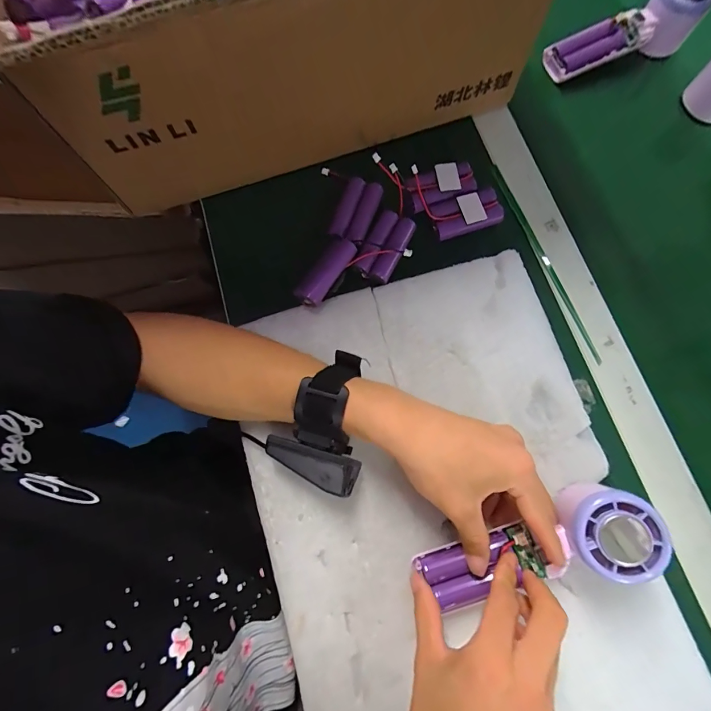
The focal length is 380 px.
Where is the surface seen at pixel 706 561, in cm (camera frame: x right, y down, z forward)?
(27.5, 16.2, 30.0)

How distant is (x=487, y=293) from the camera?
0.349 m

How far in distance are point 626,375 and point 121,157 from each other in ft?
1.526

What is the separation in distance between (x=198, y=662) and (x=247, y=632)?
7.3cm

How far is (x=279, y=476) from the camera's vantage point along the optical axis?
0.311 metres

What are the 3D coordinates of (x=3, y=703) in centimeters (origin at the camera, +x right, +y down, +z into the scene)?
(-13.2, 13.0, 14.3)

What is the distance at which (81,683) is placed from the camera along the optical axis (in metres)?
0.167

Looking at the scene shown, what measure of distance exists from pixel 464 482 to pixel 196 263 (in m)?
0.647

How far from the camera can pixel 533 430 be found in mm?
320

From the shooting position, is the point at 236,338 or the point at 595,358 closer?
the point at 236,338

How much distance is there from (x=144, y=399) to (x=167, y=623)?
11.10 inches

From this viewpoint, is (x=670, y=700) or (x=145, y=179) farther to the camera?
(x=145, y=179)

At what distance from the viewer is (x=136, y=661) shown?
0.626 feet

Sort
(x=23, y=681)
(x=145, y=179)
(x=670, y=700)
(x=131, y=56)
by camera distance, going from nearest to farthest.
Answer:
(x=23, y=681) → (x=131, y=56) → (x=670, y=700) → (x=145, y=179)

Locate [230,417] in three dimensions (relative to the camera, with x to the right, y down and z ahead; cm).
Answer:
(-10.0, 4.9, 30.5)

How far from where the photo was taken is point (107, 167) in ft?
1.053

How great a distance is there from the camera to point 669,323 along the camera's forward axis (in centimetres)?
49.2

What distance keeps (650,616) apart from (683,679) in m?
0.041

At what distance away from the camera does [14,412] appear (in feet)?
0.672

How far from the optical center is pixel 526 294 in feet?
1.150

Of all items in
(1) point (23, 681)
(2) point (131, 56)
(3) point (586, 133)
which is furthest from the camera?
(3) point (586, 133)

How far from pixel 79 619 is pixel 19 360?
13.5 cm

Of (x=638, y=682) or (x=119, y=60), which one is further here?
(x=638, y=682)
